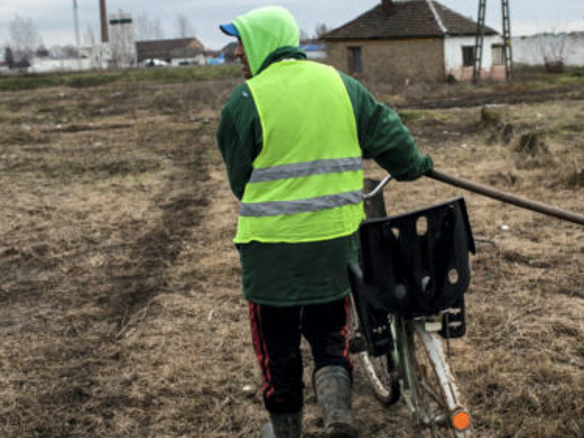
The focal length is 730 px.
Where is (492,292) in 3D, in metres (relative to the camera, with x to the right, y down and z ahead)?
(1.41, 0.51, 5.03)

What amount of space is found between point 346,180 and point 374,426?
4.46ft

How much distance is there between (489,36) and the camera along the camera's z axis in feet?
127

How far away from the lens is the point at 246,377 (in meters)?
4.06

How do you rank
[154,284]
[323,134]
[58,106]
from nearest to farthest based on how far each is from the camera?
[323,134]
[154,284]
[58,106]

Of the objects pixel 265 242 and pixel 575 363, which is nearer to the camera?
pixel 265 242

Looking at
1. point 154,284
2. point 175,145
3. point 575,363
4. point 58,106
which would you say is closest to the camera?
point 575,363

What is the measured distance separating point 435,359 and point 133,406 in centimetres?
191

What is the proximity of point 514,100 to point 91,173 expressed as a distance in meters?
13.8

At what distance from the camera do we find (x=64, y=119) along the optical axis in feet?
70.0

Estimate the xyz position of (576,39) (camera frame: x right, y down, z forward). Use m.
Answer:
(17.17, -10.80, 43.11)

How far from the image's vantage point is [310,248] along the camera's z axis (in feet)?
8.78

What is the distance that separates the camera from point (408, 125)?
52.4ft

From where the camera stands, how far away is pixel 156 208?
28.8 ft

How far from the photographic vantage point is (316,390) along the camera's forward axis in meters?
2.90

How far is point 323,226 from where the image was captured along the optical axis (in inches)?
105

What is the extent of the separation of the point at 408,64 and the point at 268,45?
112ft

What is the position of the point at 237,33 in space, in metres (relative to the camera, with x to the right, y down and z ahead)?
(-0.21, -0.71, 2.80)

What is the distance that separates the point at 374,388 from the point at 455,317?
1108mm

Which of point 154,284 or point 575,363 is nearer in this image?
point 575,363

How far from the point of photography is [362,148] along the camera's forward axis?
2.84 metres

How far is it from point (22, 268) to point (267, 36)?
14.5ft

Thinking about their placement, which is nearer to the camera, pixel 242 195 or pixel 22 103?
pixel 242 195
